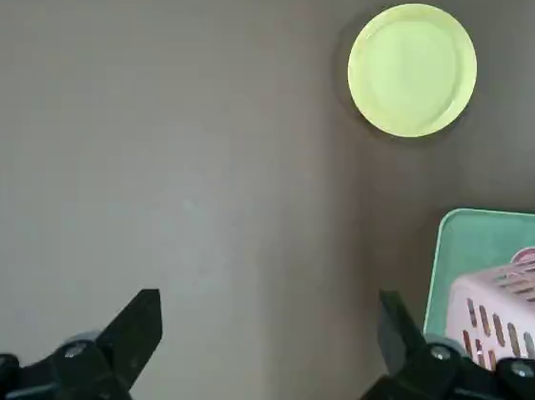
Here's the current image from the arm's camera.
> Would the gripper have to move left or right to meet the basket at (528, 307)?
Right.
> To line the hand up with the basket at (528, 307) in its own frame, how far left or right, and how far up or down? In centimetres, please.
Right 20.3 cm, down 7.6 cm.
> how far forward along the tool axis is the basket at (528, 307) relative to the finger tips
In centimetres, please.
14.4 cm.
